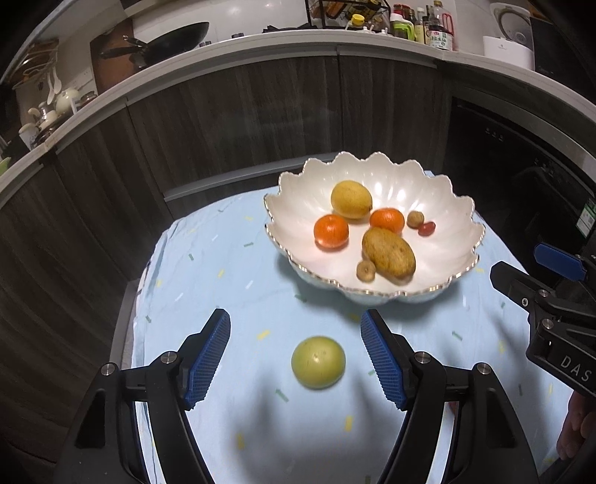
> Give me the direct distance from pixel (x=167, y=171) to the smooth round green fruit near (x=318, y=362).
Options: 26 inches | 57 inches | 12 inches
26 inches
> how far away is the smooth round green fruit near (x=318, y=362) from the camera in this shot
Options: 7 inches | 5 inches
7 inches
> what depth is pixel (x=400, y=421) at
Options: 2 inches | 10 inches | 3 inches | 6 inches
6 inches
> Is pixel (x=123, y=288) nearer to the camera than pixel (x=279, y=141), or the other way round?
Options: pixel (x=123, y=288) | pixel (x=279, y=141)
pixel (x=279, y=141)
